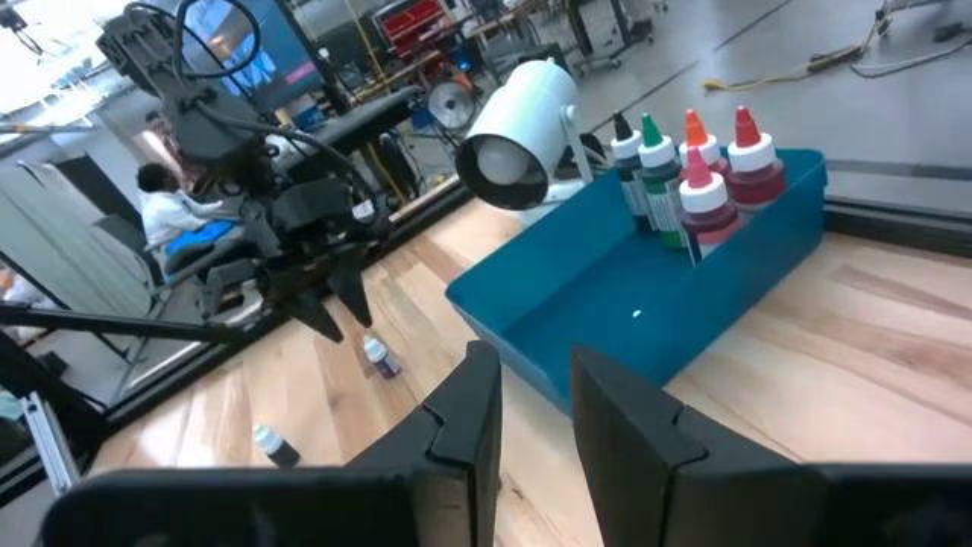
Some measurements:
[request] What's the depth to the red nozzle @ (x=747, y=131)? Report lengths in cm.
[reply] 32.2 cm.
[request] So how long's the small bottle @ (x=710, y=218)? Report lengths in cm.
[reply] Roughly 6.5 cm.
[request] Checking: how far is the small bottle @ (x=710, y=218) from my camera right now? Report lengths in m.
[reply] Depth: 0.314 m.
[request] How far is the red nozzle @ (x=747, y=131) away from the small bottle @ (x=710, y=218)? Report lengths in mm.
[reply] It's about 65 mm.
